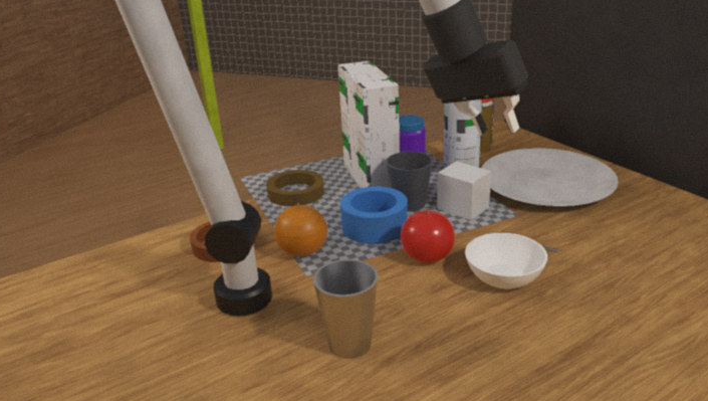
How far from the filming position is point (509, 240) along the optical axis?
94.4 centimetres

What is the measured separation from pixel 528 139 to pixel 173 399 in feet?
3.04

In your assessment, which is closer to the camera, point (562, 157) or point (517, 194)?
point (517, 194)

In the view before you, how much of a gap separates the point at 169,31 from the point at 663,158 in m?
0.90

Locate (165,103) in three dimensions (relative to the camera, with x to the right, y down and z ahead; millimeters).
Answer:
(-219, -113, 749)

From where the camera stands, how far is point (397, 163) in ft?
3.69

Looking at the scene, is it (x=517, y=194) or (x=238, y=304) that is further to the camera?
(x=517, y=194)

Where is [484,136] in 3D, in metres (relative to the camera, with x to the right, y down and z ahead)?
(0.262, -0.129, 1.279)

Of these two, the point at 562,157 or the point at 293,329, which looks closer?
the point at 293,329

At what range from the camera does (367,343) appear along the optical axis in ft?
2.57

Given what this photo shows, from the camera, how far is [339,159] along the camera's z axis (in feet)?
4.32

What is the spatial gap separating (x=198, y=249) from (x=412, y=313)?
0.35 m

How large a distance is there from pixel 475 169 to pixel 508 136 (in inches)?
13.45

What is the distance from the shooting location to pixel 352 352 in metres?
0.78

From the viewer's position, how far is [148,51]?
2.367 ft

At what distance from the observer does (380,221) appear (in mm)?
997

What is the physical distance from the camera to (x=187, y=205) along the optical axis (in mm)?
2821
